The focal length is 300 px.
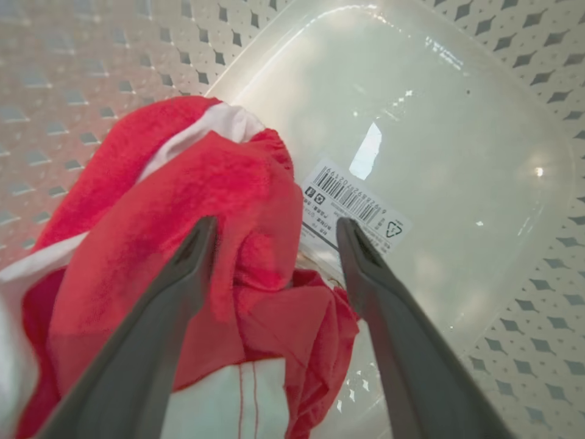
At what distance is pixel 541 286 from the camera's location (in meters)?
0.168

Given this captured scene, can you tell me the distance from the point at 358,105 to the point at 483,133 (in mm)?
69

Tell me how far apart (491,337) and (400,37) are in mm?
174

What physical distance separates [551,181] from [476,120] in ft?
0.175

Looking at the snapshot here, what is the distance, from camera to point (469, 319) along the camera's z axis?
18.0cm

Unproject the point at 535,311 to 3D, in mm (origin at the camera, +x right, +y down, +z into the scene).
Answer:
(128, 49, 164)

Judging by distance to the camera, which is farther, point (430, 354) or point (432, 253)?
point (432, 253)

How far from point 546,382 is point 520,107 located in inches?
5.31

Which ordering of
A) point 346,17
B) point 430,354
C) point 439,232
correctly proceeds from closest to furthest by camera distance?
point 430,354
point 346,17
point 439,232

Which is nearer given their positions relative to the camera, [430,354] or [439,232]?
[430,354]

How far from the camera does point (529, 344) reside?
0.522 feet

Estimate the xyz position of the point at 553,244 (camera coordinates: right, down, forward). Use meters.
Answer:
(0.144, 0.014, 0.172)

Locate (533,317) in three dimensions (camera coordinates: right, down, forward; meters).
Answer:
(0.127, 0.052, 0.164)

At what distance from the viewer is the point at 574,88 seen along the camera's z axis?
13.9 cm

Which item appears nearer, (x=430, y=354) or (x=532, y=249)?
(x=430, y=354)

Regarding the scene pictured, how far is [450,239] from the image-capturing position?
0.577 feet

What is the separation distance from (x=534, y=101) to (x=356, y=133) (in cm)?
8.8

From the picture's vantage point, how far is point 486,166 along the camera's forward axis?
17.0 centimetres

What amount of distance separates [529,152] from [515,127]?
0.016 m

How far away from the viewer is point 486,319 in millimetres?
180

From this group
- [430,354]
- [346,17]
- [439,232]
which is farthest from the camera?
[439,232]

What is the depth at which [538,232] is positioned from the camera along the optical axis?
0.570 feet

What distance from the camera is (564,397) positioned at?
0.440ft
